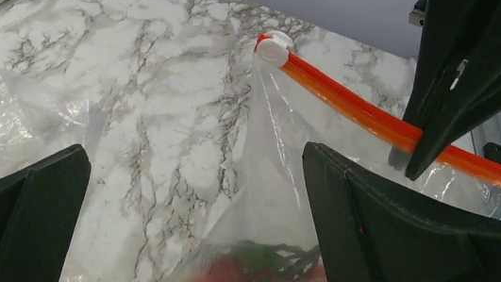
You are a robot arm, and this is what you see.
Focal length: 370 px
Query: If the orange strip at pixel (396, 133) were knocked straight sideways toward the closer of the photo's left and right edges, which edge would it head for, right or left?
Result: Right
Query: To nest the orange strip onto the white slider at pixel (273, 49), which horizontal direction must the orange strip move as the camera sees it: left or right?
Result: Left
